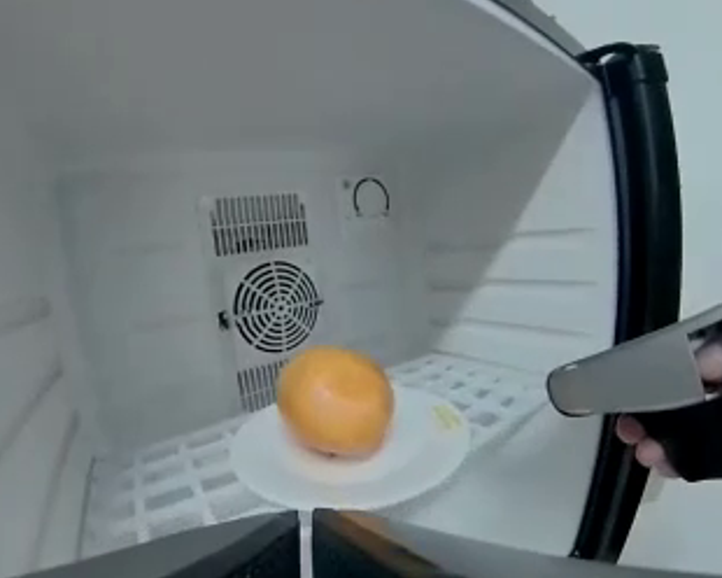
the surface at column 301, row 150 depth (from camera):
30.9 centimetres.
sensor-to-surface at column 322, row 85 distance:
19.8 centimetres.
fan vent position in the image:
column 275, row 304
